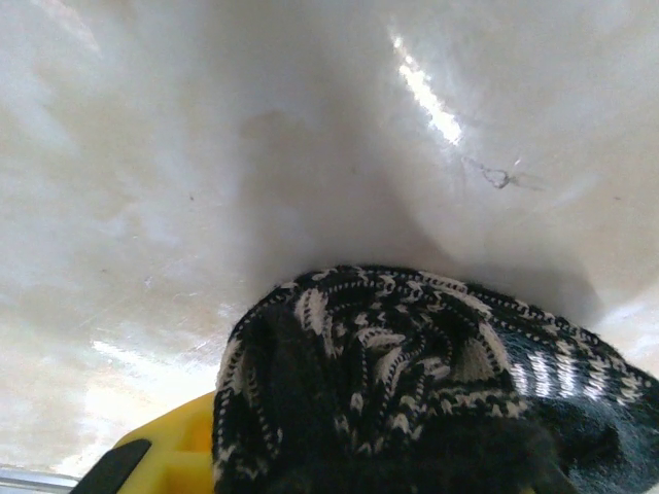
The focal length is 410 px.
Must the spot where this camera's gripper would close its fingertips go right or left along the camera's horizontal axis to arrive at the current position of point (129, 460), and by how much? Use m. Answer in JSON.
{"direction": "left", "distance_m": 0.030}

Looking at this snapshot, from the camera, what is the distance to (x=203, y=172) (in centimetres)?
6.5

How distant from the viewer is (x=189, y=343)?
9.7 centimetres

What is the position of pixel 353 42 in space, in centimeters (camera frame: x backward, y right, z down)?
(-5.3, 0.4, -2.8)

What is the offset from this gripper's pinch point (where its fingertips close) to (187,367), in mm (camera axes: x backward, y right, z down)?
(-11, -36, -4)

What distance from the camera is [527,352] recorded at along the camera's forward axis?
3.47 inches

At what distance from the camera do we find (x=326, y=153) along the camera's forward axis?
0.213ft

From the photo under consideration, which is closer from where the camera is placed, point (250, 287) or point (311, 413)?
point (311, 413)

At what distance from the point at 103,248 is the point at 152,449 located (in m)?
0.036

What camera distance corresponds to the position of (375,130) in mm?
63

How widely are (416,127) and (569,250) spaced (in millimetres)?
51

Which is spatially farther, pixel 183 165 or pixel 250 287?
pixel 250 287

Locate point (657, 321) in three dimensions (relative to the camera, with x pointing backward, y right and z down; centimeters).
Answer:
(-11.5, 9.6, 2.0)

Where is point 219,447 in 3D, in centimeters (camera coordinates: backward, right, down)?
(-6.0, -1.5, 3.0)

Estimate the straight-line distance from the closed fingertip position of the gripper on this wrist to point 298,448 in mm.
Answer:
33

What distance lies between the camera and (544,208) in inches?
3.10

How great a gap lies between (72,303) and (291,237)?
4.8cm

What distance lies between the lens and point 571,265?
92 millimetres

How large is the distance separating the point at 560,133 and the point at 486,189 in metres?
0.015

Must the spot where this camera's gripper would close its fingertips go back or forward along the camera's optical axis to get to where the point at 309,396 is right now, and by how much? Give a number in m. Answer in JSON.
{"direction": "back", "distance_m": 0.028}

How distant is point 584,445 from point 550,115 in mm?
84

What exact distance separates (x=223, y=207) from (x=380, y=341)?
1.53 inches

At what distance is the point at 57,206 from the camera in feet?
0.217

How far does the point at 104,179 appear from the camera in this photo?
64 mm
